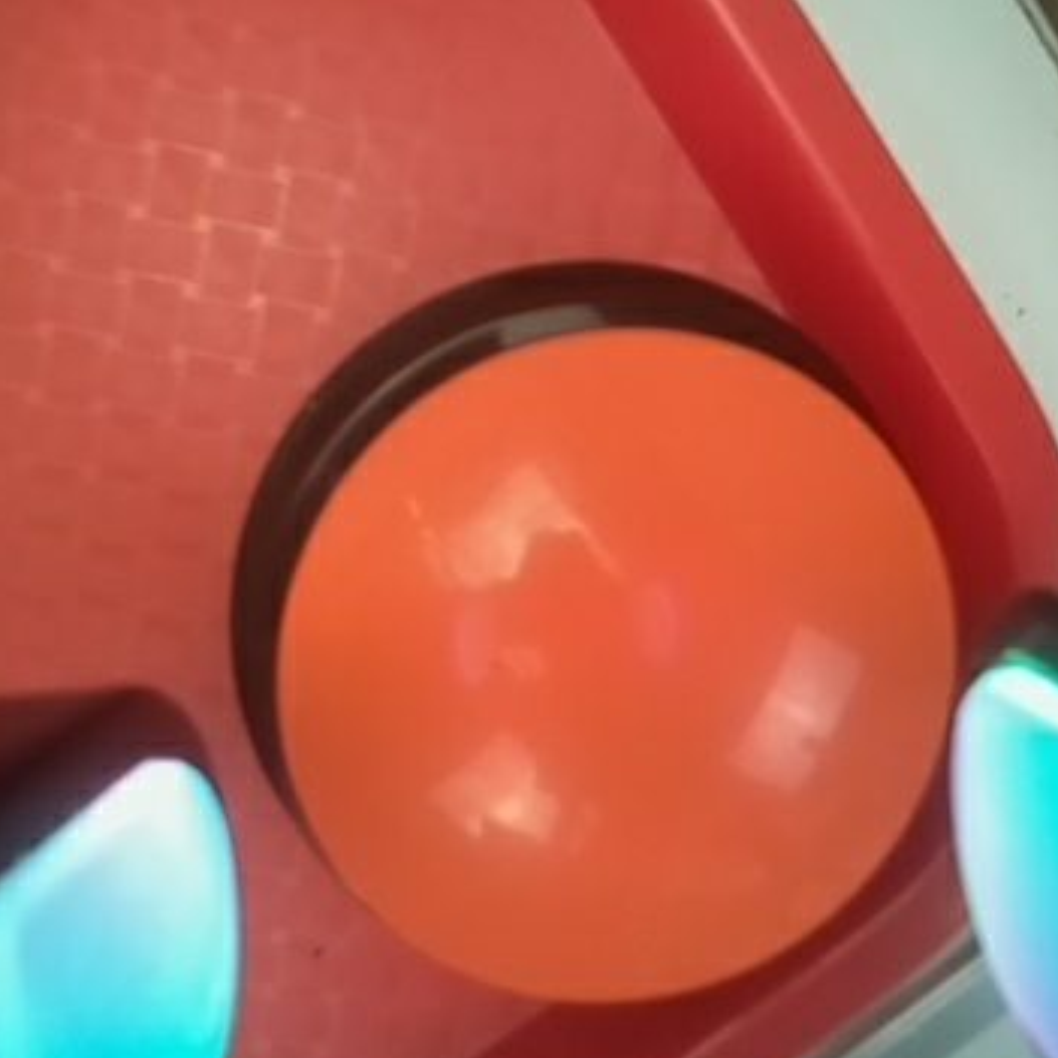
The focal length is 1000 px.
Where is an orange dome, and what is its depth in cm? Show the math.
Location: (613, 682)
Opposite edges: (387, 920), (848, 407)
Size in pixels = sqrt((848 - 387)**2 + (920 - 407)**2) = 690 px
True size ~ 6.9 cm
Depth = focal length * true size / size in pixels = 1000 * 6.9 / 690 = 10.0 cm
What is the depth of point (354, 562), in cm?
9.4
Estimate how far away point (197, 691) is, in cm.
12.5
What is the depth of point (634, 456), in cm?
9.8
